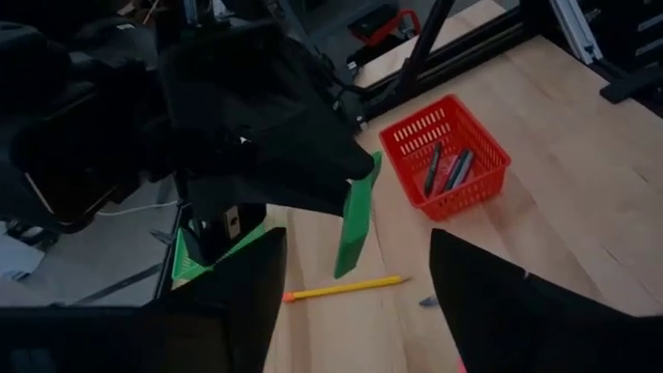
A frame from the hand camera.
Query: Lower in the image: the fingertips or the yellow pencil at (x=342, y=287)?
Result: the yellow pencil at (x=342, y=287)
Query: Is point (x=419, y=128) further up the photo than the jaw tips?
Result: yep
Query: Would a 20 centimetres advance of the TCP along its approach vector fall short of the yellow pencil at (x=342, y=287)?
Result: yep
